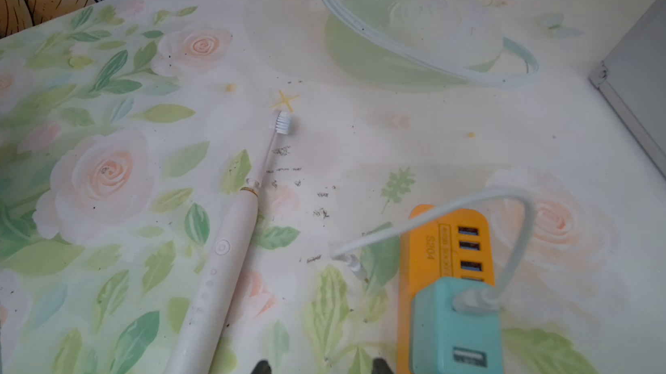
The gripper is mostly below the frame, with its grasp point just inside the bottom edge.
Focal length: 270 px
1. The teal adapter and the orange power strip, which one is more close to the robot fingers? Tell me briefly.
That's the teal adapter.
